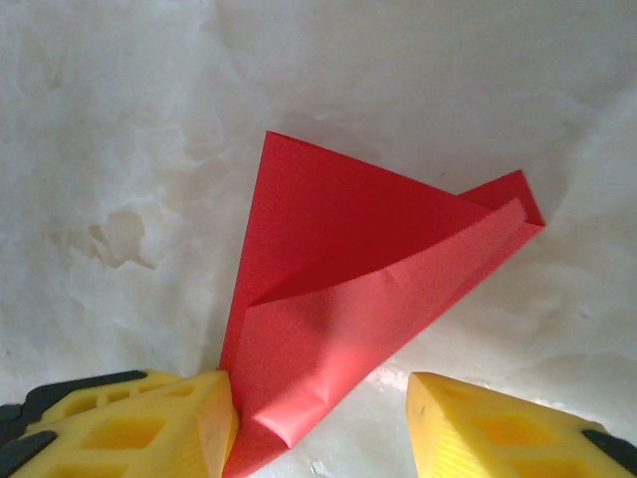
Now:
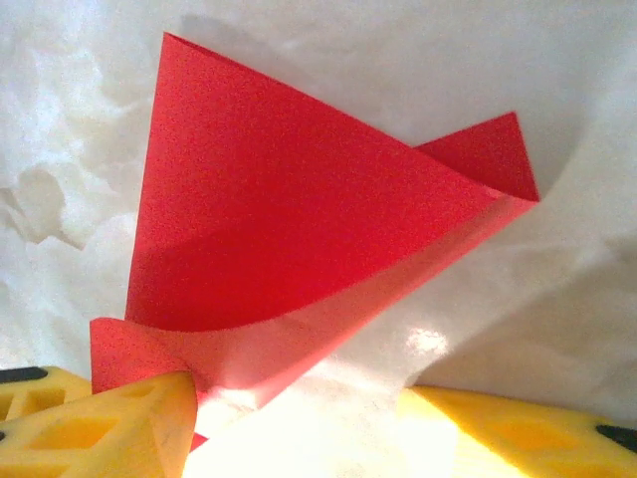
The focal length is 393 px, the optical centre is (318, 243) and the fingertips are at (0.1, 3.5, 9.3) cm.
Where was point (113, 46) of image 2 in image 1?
[196, 121]
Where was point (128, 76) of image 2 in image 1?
[205, 140]
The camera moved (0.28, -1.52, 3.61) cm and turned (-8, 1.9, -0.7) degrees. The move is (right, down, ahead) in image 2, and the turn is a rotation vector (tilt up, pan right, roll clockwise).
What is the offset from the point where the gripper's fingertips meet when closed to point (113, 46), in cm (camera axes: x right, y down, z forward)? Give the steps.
In image 1: (196, 121)
Lens distortion: small
Corrected for the turn = (196, 121) rotated by (8, -1.9, 0.7) degrees = (176, 54)
Parallax in x = 176 - 113 = 63 px
Pixels from centre = 176 - 318 = -142 px
Depth = (focal length × move right - pixels from centre × move ahead) / parallax = (393 × 0.28 - (-142) × 3.61) / 63 = (110.04 - (-512.62)) / 63 = 622.66 / 63 = 9.9 cm
Right of the camera = (x - centre x) × depth / focal length = (113 - 318) × 9.9 / 393 = -5.2 cm
Down from the camera = (y - centre y) × depth / focal length = (46 - 243) × 9.9 / 393 = -5.0 cm
Offset = (right, down, depth) - fingertips = (-5.2, -5.0, 9.9) - (0.1, 3.5, 9.3) = (-5.3, -8.5, 0.6) cm
Is that point where the fingertips would close? no
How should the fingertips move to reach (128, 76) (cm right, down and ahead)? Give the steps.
In image 1: (205, 140)
Lens distortion: small
Corrected for the turn = (205, 140) rotated by (8, -1.9, 0.7) degrees = (186, 76)
Parallax in x = 186 - 128 = 58 px
Pixels from centre = 186 - 318 = -132 px
Depth = (focal length × move right - pixels from centre × move ahead) / parallax = (393 × 0.28 - (-132) × 3.61) / 58 = (110.04 - (-476.52)) / 58 = 586.56 / 58 = 10.1 cm
Right of the camera = (x - centre x) × depth / focal length = (128 - 318) × 10.1 / 393 = -4.9 cm
Down from the camera = (y - centre y) × depth / focal length = (76 - 243) × 10.1 / 393 = -4.3 cm
Offset = (right, down, depth) - fingertips = (-4.9, -4.3, 10.1) - (0.1, 3.5, 9.3) = (-5.0, -7.8, 0.8) cm
Is that point where the fingertips would close? no
